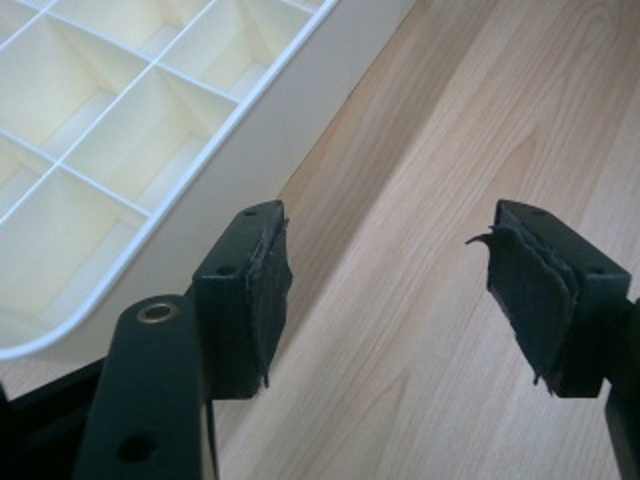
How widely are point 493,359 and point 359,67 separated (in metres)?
0.156

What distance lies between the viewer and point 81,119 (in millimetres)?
238

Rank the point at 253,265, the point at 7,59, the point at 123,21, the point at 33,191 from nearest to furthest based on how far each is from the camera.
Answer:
the point at 253,265 → the point at 33,191 → the point at 7,59 → the point at 123,21

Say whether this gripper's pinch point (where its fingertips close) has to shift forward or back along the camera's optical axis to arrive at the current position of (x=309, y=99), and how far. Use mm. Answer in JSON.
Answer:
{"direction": "forward", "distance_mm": 76}

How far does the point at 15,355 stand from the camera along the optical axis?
11.4cm

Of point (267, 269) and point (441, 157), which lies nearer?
point (267, 269)

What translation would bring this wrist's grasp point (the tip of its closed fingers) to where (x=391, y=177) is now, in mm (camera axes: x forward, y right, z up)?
(110, 22, 27)

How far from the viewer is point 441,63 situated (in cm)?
24.4

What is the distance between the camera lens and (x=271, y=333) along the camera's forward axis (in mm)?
91

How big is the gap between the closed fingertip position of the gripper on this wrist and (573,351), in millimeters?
56

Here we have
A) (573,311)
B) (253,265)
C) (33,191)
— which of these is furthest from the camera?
(33,191)

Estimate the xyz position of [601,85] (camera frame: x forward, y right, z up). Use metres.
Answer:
(0.232, 0.160, 0.088)

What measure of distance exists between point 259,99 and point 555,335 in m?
0.117

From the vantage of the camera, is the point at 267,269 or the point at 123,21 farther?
the point at 123,21

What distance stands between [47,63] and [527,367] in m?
0.258

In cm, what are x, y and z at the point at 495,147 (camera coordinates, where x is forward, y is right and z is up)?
(22.0, 9.2, 4.9)

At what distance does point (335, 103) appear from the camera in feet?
0.709

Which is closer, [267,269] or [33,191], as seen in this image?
[267,269]

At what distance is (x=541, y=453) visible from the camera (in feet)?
0.539

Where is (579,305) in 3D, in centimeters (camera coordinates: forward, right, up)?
(5.7, 3.6, -0.9)

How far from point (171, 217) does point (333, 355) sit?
0.091m

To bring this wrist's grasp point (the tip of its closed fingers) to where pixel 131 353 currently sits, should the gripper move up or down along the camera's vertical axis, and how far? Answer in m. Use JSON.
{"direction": "down", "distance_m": 0.021}

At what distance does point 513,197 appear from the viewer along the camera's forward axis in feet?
0.683

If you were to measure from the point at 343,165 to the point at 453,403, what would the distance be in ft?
0.404

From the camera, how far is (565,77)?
23.6 cm

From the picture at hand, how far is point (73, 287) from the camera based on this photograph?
0.202 m
